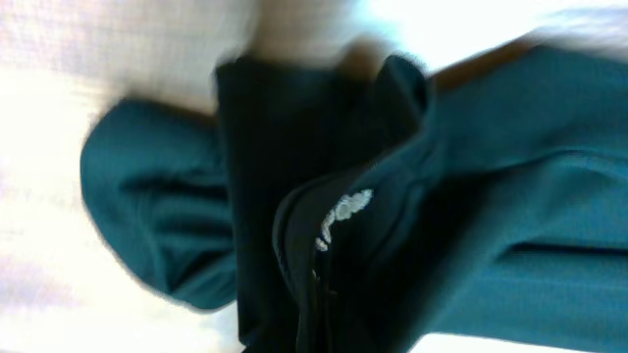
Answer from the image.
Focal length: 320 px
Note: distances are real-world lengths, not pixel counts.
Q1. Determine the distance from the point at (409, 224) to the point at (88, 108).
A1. Looks like 234 millimeters.

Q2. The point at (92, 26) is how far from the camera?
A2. It's roughly 183 millimeters from the lens.

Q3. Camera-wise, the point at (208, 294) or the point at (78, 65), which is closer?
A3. The point at (78, 65), I think.

